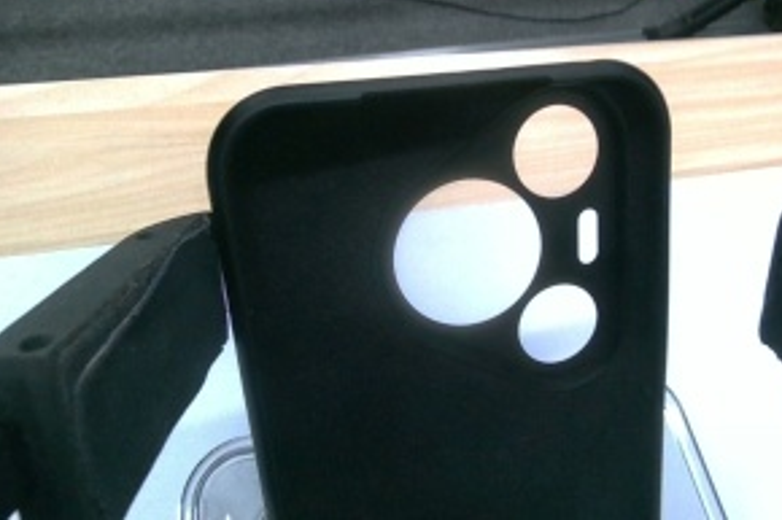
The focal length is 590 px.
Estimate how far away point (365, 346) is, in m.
0.094
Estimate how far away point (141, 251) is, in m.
0.079
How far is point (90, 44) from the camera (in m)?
1.174
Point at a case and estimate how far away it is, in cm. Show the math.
Location: (376, 410)
Edges: (227, 290), (667, 290)
Size in the image = 667 - 227 = 440 px
Physical size ~ 7.0 cm
Depth = focal length * physical size / size in the image = 590 * 7.0 / 440 = 9.4 cm
